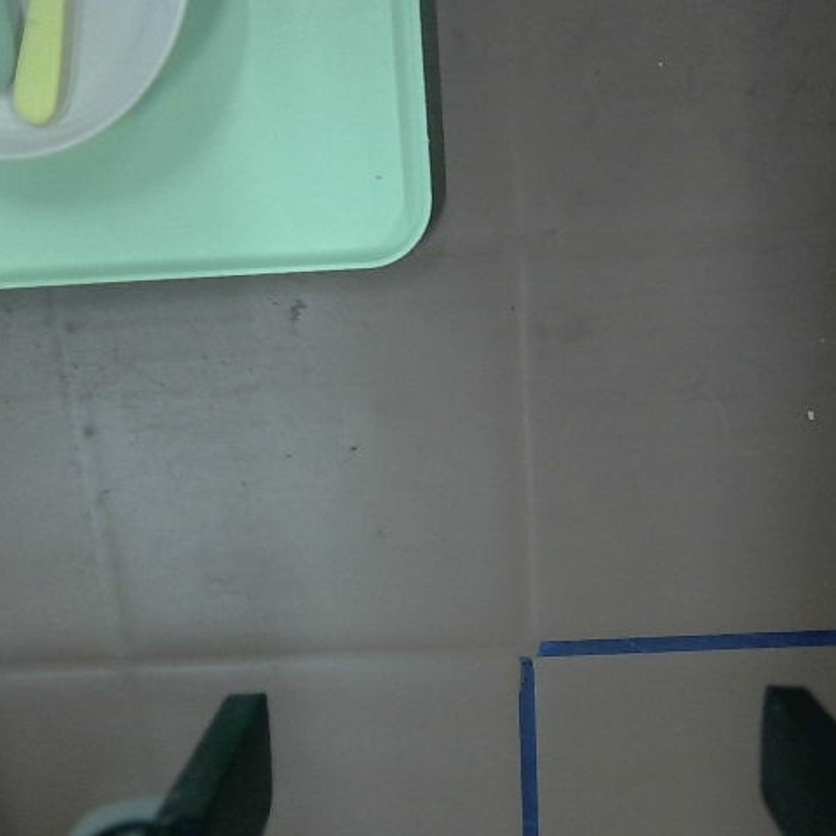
> Relative to the gripper, how far over to the left or right is the tray at pixel (270, 155)?
106 millimetres left
> Relative to the gripper, how far over to the left or right is the plate at pixel (121, 39)?
176 millimetres left
> From the hand camera, give the tray at pixel (270, 155)'s vertical offset from the gripper centerline.
165 millimetres up
> Determine the axial distance between the fingertips and the tray at pixel (270, 155).
266 millimetres
